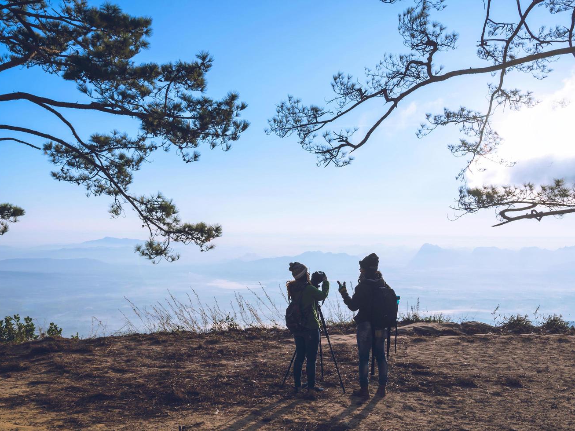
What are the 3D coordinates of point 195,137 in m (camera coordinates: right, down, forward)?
(-2.42, -2.08, 11.43)

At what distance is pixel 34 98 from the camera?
37.8 ft

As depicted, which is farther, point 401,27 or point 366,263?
point 401,27

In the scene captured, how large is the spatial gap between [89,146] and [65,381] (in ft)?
24.2

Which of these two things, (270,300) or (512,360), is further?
(270,300)

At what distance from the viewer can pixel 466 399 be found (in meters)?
5.58

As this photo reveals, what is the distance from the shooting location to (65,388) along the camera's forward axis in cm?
622

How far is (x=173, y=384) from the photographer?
6.36m

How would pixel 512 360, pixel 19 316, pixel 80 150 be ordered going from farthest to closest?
pixel 80 150, pixel 19 316, pixel 512 360

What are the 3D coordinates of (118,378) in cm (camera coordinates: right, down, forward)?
(-258, 252, 670)

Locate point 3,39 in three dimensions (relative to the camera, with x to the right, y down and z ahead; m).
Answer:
(-6.54, -4.08, 10.32)

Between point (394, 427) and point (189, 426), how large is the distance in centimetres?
230

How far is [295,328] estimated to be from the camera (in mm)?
5673

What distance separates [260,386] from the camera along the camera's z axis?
6.30m

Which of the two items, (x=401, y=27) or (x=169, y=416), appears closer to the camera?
(x=169, y=416)

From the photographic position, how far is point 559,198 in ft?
35.3

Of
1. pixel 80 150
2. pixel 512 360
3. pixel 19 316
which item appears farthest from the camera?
pixel 80 150

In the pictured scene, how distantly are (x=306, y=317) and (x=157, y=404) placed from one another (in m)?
2.21

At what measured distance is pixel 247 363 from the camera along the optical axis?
299 inches

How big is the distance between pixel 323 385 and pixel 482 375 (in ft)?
8.79

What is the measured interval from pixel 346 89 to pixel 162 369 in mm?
7723

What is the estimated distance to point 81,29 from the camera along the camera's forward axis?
10.5 meters

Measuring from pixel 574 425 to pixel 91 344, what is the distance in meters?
8.71
